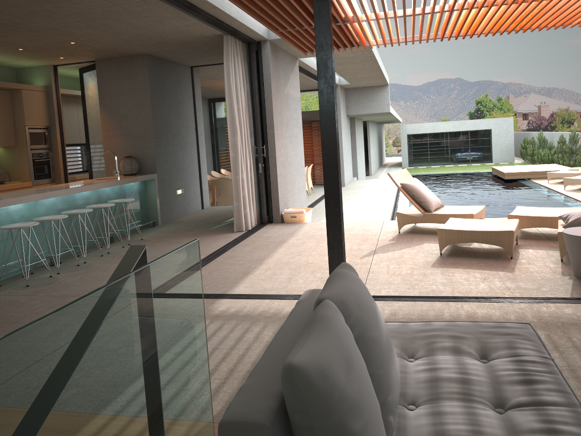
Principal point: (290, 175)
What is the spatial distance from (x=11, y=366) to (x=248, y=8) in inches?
195

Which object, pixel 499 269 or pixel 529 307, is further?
pixel 499 269

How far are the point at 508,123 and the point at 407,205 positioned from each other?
22.7 meters

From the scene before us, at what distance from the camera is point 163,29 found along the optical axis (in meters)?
6.87

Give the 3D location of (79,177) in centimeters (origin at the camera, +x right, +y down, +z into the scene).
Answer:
(-414, 3, 981)

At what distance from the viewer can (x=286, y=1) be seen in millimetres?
5315

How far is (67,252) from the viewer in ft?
21.7

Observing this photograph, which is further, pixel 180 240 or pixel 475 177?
pixel 475 177

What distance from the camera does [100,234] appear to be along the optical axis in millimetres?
7002

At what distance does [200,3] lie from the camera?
5687 millimetres

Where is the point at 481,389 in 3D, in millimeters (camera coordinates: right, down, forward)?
(699, 780, 1835)

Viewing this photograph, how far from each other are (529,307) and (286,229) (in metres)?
4.33

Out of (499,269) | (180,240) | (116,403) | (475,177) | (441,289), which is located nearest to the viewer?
(116,403)

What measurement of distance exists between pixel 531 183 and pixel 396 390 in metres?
13.9

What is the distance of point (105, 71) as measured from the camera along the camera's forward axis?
344 inches

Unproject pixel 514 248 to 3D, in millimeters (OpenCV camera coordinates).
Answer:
(2495, 805, 5574)

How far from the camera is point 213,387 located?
2.81 meters

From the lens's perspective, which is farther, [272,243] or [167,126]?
[167,126]

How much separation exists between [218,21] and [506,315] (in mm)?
4827

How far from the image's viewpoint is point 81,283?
17.1 feet

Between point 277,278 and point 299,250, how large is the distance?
4.02 ft

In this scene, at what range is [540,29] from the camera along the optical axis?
25.1ft

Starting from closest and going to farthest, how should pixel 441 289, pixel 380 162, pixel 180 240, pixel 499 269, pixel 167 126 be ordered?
1. pixel 441 289
2. pixel 499 269
3. pixel 180 240
4. pixel 167 126
5. pixel 380 162
